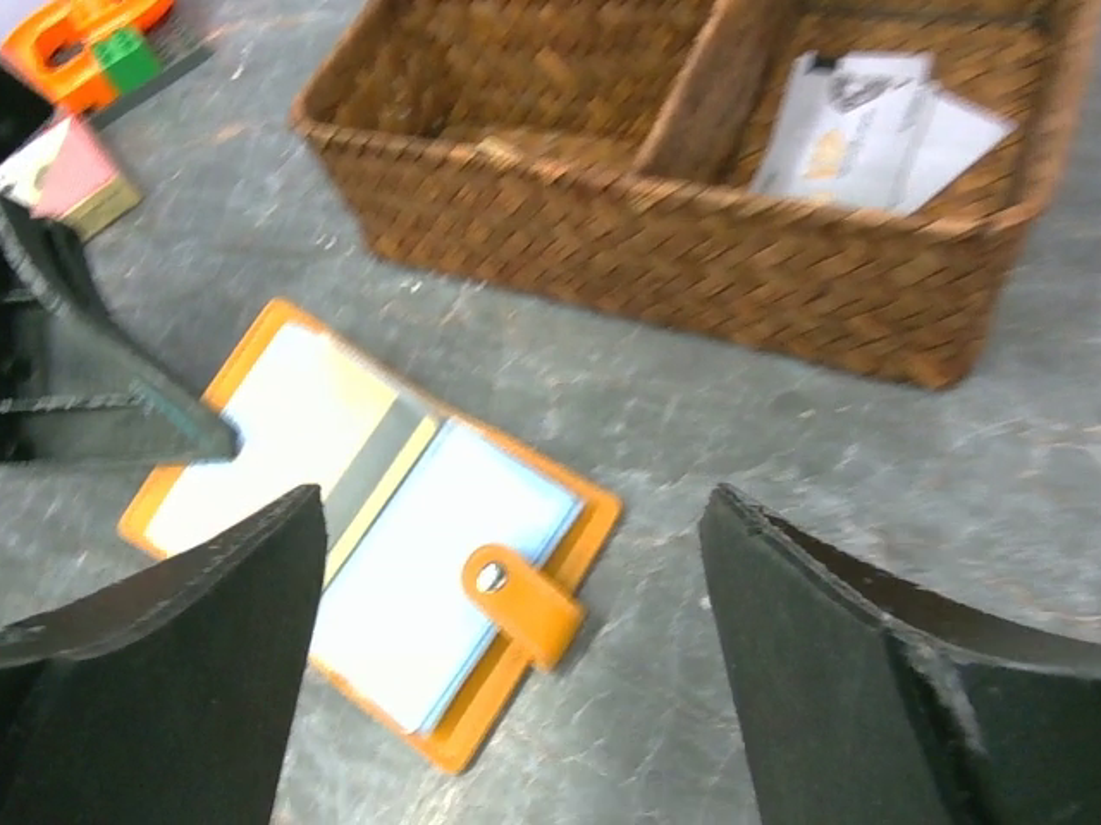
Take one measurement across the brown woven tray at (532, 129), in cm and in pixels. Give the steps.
Actual size ~ 24.4 cm
Opposite edges: (343, 194), (1051, 194)
Size in pixels = 1051 - 343 = 708 px
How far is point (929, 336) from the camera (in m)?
0.228
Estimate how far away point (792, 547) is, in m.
0.106
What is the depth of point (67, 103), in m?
0.464
